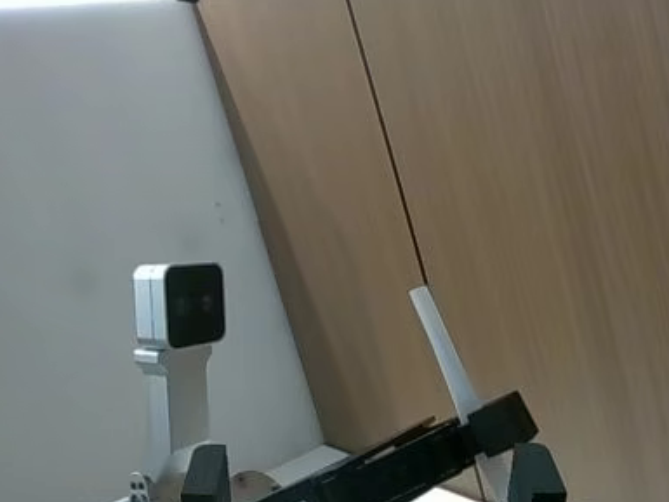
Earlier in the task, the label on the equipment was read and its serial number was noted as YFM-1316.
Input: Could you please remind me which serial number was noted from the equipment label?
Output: The serial number noted was YFM-1316.
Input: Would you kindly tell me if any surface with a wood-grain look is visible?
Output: Yes, there is.
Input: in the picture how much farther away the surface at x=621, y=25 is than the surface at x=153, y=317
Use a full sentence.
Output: Along the optical axis, the surface at x=621, y=25 is offset behind the surface at x=153, y=317 by 10.1 cm.
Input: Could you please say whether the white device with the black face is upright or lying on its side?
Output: It is upright.
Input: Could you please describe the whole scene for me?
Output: The view is tilted, with a pale wall on the left and a brown wood-grain surface with a thin dark seam on the right. A white device with a black, rounded-square face stands at the lower left, and a long black object with a pale strip rising from near its end slants across the bottom. Two dark gripper fingertips show at the lower edge.
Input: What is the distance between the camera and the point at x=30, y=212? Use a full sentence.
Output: The distance between the camera and the point at x=30, y=212 comes out to 85.9 cm.
